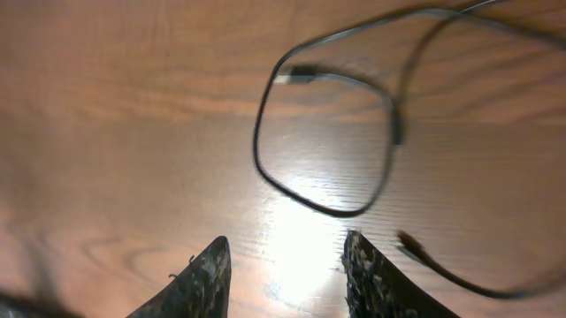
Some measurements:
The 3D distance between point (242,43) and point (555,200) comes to 29.7 centimetres.
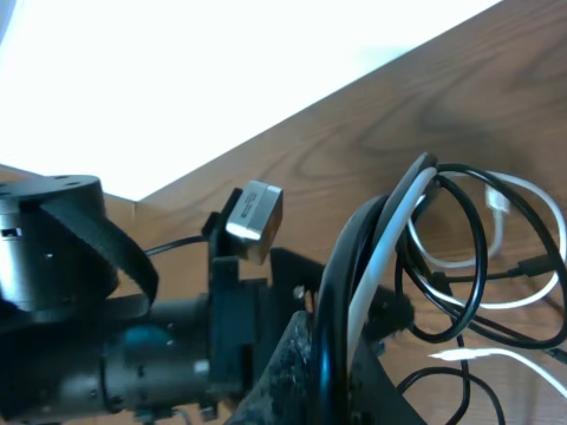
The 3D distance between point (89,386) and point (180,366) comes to 4.3 centimetres.
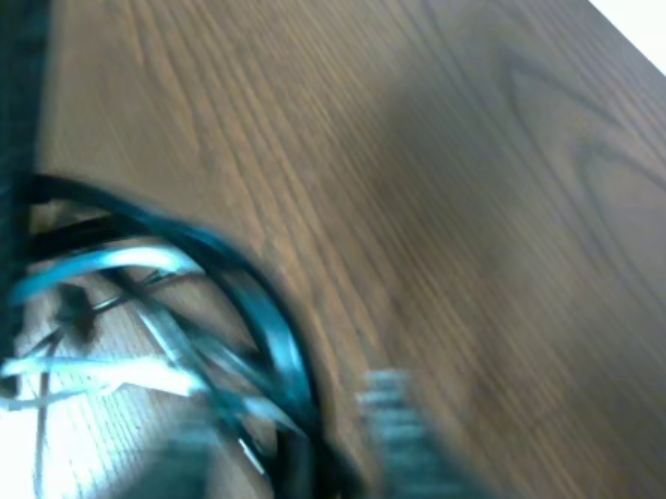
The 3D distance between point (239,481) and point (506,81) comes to 34.1 centimetres.
